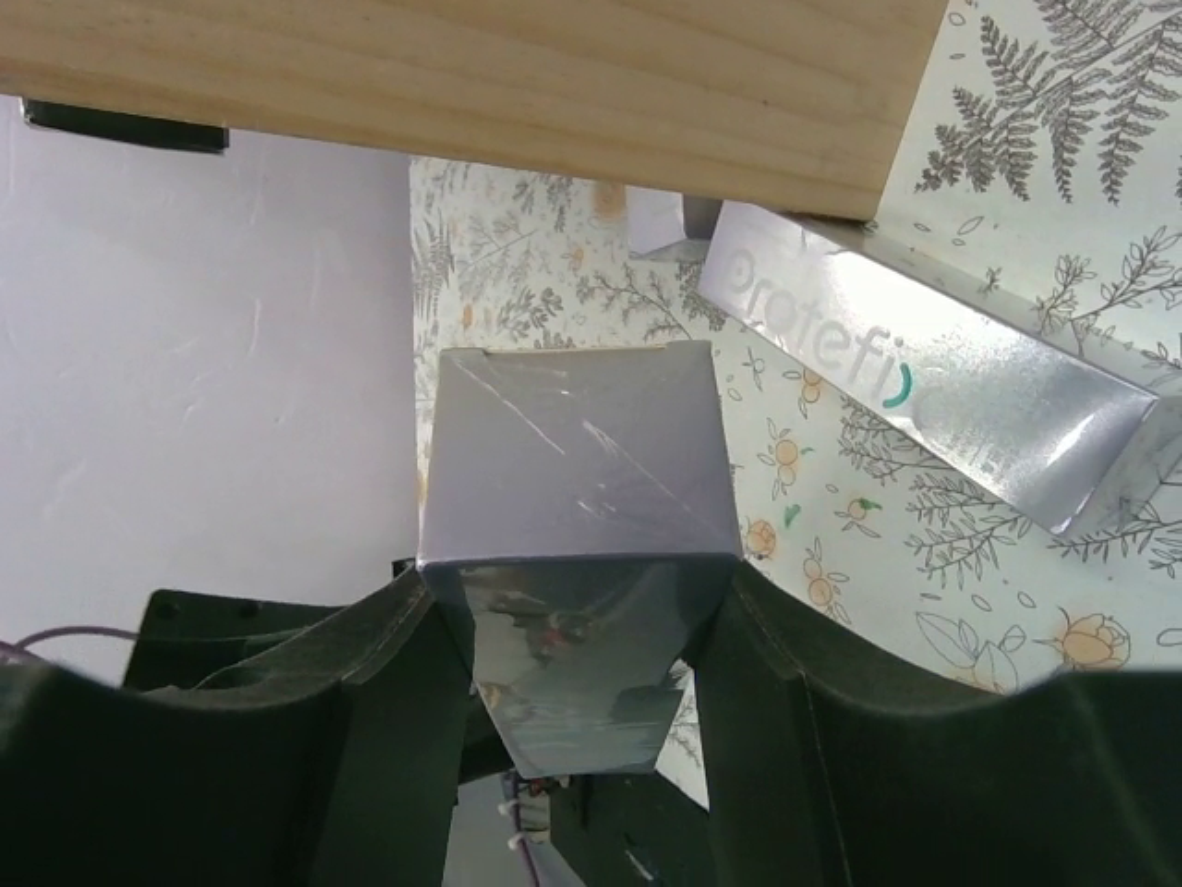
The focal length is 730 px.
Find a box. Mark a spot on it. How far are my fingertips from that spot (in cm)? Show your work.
Where the fingertips would meet: at (584, 545), depth ≈ 14.9 cm
Box: at (580, 549), depth ≈ 9.7 cm
Forward = object depth - fingertip depth = 9.7 - 14.9 = -5.2 cm
Right of the fingertips ≈ 0.0 cm
Down from the fingertips ≈ -0.6 cm
Total distance = sqrt(forward^2 + right^2 + down^2) = sqrt((-5.2)^2 + 0.0^2 + (-0.6)^2) = 5.2 cm
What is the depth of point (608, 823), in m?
0.477
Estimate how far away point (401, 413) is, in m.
0.813
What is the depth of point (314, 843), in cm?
6.4
